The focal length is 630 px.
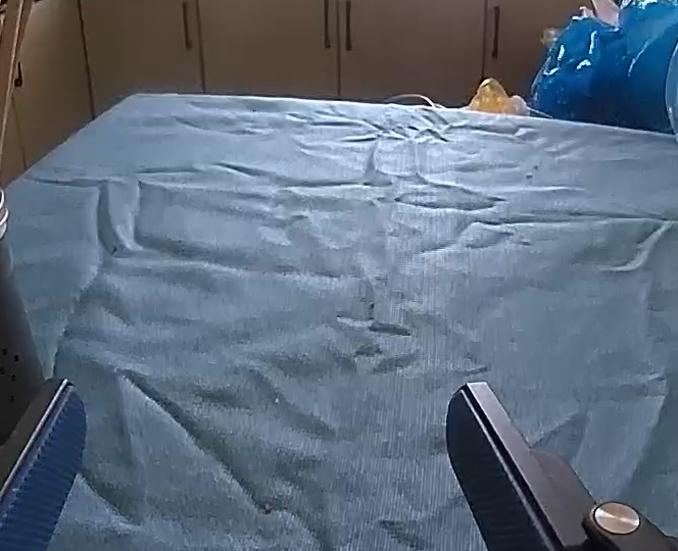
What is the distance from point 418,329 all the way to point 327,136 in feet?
0.923

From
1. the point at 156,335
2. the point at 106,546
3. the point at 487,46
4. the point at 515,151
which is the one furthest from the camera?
the point at 487,46

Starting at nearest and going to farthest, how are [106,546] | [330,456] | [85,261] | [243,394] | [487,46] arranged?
[106,546] → [330,456] → [243,394] → [85,261] → [487,46]

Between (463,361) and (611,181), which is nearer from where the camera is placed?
(463,361)

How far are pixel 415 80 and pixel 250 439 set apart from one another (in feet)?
4.565

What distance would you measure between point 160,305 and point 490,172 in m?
0.293

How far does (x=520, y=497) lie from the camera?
8.5 centimetres

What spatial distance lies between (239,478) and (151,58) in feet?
5.132

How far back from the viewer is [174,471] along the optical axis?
0.798 ft

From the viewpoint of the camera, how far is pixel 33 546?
8.3cm

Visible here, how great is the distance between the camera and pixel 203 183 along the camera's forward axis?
47.1cm

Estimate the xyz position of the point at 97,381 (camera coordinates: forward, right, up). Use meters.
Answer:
(0.283, -0.114, -0.052)

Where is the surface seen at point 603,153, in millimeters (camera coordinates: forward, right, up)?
(545, 251, 109)

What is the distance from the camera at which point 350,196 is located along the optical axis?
457 millimetres

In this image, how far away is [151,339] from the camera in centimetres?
31.4

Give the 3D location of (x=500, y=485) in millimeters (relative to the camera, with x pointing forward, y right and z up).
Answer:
(92, 26, -33)

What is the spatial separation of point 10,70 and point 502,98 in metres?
0.824

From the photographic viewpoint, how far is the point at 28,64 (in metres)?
1.329

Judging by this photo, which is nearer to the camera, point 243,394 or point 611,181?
point 243,394

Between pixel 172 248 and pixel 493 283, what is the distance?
0.201 metres

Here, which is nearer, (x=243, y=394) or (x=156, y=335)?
(x=243, y=394)

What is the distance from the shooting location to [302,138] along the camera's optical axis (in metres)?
0.554

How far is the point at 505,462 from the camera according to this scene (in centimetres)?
9.3
